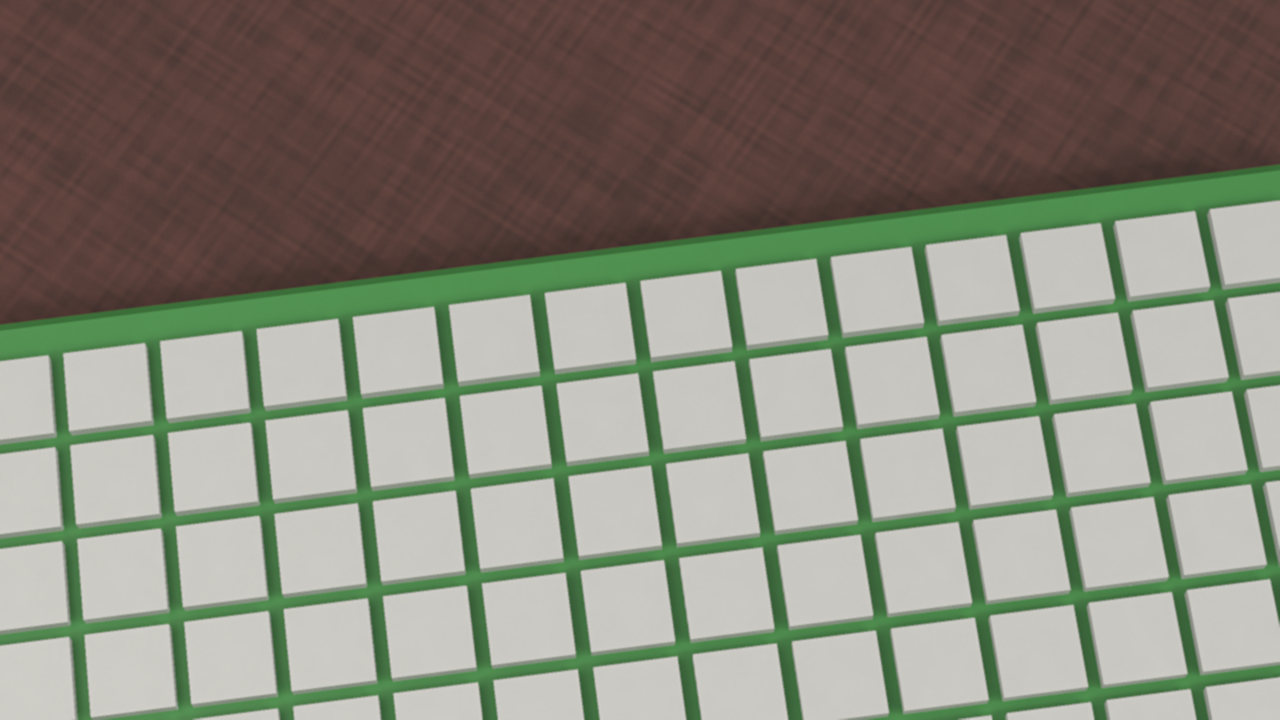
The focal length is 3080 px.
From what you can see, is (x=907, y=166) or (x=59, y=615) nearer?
(x=59, y=615)

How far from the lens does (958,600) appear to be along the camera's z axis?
58.7cm

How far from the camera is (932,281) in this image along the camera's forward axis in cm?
60.8

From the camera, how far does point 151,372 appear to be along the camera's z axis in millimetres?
606

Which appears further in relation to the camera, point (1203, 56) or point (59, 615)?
point (1203, 56)

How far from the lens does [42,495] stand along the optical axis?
0.595 metres

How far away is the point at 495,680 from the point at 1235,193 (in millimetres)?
177

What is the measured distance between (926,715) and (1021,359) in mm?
73

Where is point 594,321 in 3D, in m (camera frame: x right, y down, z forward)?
(-0.009, -0.008, 0.605)

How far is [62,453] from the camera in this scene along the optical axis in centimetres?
60.1

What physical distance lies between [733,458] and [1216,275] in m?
0.104

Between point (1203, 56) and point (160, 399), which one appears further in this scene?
point (1203, 56)

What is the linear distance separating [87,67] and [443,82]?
2.94 inches

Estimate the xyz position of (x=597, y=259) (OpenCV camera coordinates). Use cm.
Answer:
(-0.8, -2.0, 61.3)

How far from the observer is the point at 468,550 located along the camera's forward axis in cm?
59.4

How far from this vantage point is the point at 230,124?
640 millimetres

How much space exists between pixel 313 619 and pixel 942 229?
0.146 metres

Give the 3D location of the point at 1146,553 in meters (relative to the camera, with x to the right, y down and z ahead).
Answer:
(0.097, 0.037, 0.590)

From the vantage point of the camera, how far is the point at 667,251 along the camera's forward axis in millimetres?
613

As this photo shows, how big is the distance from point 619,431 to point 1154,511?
0.104 m

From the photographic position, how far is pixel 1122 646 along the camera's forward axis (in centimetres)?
58.4
